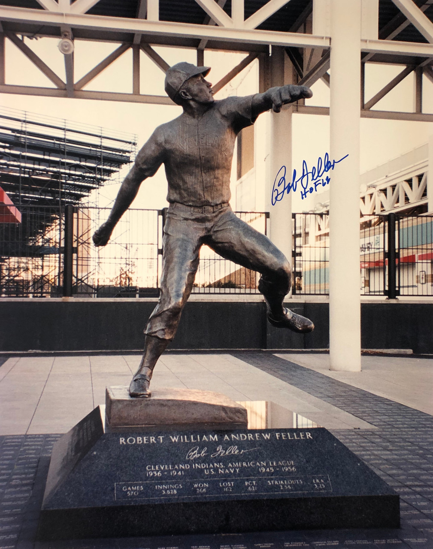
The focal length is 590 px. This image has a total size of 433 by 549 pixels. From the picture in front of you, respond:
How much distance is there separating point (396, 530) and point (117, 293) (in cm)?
850

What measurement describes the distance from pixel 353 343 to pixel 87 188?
20.6 metres

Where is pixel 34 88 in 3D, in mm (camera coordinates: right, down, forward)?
(-3248, -3305, 10578)

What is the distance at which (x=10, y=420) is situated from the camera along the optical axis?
5.52m

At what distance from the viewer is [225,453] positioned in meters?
3.41

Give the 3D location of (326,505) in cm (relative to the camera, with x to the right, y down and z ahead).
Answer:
(61, 128, 328)

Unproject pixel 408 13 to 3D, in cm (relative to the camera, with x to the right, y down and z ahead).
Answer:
(283, -384, 875)

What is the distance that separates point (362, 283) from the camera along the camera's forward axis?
12.2 meters

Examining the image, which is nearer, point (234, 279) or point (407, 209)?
point (234, 279)

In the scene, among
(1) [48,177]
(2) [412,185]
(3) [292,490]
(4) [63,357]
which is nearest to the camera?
(3) [292,490]

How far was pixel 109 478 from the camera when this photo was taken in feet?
10.7

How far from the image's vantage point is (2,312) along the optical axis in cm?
1078

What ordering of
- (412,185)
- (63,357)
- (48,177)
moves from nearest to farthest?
1. (63,357)
2. (412,185)
3. (48,177)

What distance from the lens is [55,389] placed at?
7109mm

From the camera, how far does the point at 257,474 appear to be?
3.36 metres

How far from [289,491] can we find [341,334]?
5.57 meters

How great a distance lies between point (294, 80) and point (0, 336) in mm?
7545

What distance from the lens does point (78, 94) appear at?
1073 centimetres

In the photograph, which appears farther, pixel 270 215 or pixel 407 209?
pixel 407 209

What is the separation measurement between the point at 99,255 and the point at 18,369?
308 cm

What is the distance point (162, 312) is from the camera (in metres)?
3.83

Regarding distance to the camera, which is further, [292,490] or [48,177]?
[48,177]

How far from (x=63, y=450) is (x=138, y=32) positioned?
6.28m
